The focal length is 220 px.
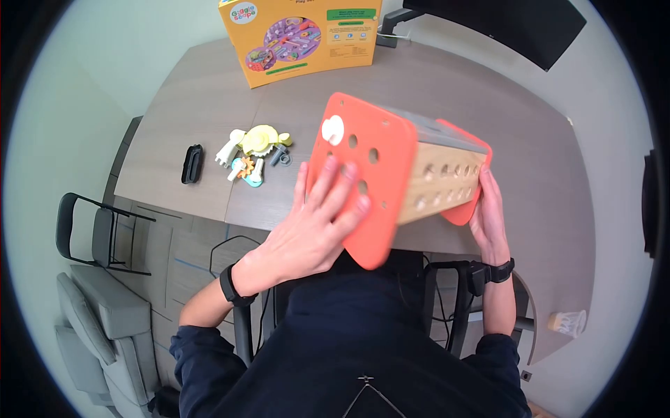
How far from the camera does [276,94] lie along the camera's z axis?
1.823 feet

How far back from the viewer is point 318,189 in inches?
9.77

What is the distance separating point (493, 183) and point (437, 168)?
17.1 centimetres

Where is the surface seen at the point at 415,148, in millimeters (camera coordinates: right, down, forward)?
(69, -47, 164)

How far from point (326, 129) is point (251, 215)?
1.038 feet

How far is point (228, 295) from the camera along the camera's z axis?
261mm

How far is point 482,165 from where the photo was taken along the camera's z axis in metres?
0.28

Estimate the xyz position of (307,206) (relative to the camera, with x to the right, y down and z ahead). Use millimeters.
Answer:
(-29, 3, 262)

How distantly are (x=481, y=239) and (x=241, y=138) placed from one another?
561mm

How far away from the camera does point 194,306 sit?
26.7cm

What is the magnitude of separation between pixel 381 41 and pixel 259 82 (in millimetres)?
488

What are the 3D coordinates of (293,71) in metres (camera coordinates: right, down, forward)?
(-0.115, -0.398, 0.547)

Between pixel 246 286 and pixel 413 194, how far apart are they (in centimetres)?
24.3

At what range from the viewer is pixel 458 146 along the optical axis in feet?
0.74

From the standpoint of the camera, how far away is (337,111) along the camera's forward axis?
23.4cm

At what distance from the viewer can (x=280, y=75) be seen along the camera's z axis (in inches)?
21.59

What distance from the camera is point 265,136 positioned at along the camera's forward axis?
0.47 metres
